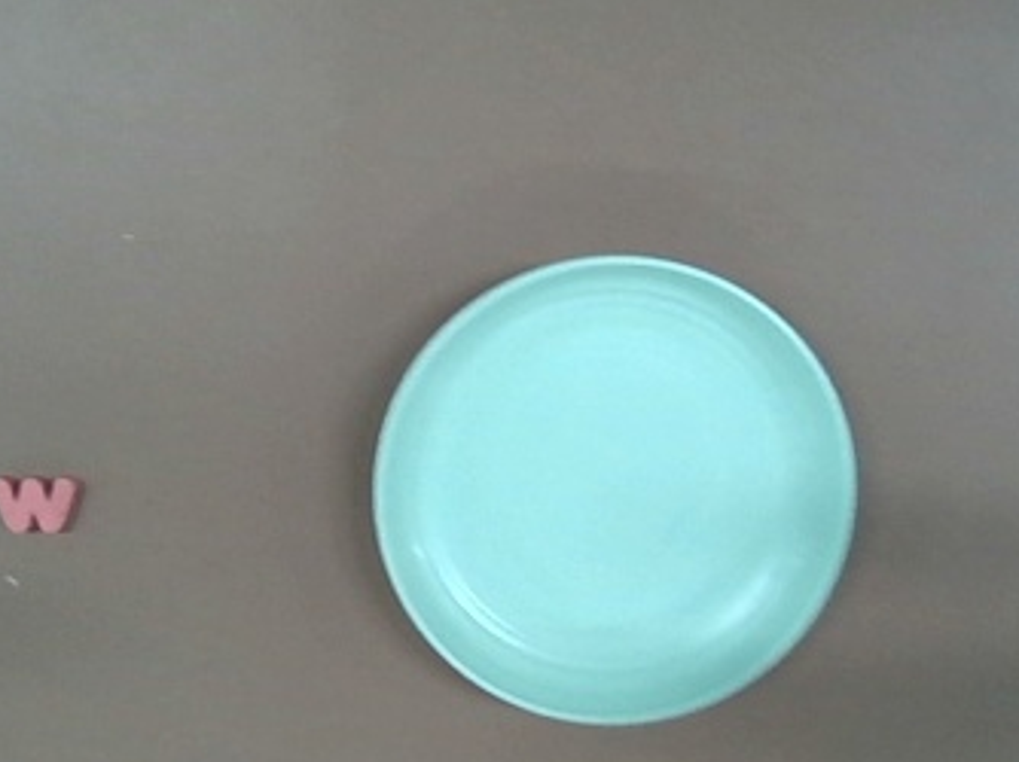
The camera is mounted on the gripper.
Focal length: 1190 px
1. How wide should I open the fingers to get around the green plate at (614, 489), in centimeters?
20.0 centimeters wide.
